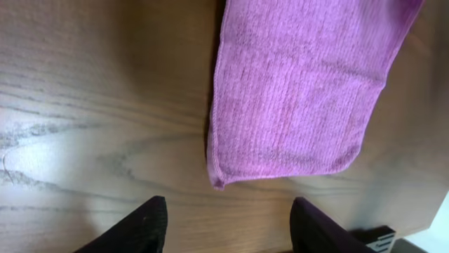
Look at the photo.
For a straight-on approach to the cloth at pixel x=307, y=51, what lateral and vertical repositioning does the gripper need first?
A: right by 9.5 centimeters; up by 3.4 centimeters
B: right by 9.5 centimeters; down by 3.4 centimeters
C: left by 9.5 centimeters; down by 3.4 centimeters
D: left by 9.5 centimeters; up by 3.4 centimeters
A
remaining gripper advance to the cloth at pixel x=307, y=51?
A: 20.6 centimeters
B: 38.3 centimeters
A
